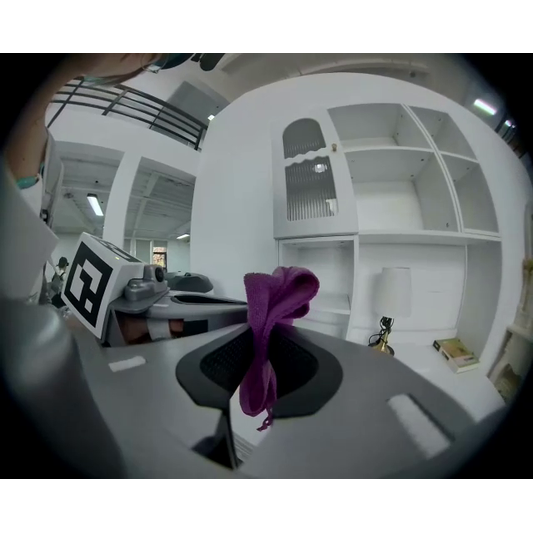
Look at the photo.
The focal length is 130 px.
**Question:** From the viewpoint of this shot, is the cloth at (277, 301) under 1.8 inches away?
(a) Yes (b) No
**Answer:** b

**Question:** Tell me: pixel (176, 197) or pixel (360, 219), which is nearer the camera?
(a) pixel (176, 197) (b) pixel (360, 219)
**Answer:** b

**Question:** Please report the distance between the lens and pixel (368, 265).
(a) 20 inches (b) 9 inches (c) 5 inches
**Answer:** a

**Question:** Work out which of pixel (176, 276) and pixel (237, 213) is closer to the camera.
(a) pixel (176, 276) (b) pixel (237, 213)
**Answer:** a

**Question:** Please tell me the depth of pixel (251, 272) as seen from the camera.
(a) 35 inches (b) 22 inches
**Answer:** a

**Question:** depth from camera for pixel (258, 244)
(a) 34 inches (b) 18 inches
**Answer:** a

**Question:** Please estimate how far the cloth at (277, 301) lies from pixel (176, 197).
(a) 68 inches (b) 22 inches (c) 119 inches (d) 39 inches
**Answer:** c

